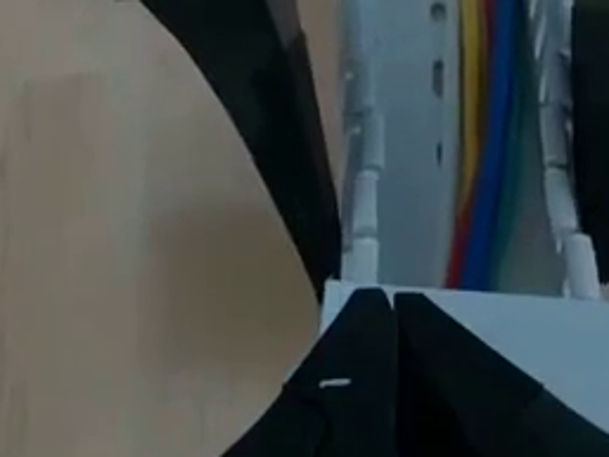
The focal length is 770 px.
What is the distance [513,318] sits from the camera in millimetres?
113

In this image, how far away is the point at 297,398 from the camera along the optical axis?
7.2 centimetres

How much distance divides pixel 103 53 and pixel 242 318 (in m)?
0.10

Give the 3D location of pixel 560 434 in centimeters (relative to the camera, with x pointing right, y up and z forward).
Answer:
(2.2, -1.7, 6.5)

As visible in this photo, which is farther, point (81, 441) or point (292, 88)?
point (81, 441)

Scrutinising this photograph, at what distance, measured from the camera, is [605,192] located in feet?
0.47

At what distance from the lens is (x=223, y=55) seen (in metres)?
0.13

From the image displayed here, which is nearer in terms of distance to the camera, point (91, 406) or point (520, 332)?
point (520, 332)

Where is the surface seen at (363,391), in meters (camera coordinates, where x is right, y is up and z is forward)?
(0.006, -0.015, 0.074)

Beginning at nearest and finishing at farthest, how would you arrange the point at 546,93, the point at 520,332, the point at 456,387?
the point at 456,387 → the point at 520,332 → the point at 546,93

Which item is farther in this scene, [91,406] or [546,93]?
[91,406]

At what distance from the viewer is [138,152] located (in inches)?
8.50

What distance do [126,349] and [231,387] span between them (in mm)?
28

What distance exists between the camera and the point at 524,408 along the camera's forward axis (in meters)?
0.07

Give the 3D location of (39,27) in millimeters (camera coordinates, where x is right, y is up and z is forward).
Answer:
(-85, 65, 244)

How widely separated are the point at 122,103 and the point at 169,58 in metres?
0.02

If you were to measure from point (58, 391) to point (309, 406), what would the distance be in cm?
13.1

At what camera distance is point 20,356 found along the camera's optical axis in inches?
7.51

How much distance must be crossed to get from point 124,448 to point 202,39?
0.10 meters

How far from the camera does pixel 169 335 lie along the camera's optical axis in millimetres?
190

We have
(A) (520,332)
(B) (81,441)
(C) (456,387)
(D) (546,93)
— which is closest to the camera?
(C) (456,387)

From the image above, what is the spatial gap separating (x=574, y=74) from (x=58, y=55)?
6.32 inches

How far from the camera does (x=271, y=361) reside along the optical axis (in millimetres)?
183
